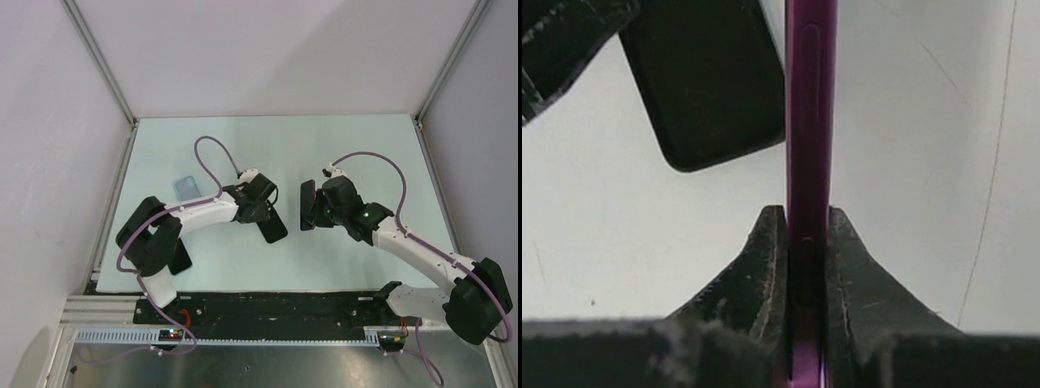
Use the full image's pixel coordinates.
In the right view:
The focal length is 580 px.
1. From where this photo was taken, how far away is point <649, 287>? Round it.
It's about 13 in away.
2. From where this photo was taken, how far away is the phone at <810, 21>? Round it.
It's about 3 in away.
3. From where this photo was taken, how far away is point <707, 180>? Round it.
It's about 12 in away.
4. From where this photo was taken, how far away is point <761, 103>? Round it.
It's about 11 in away.
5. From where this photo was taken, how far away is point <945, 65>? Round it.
It's about 9 in away.
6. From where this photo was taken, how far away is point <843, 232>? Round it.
It's about 5 in away.
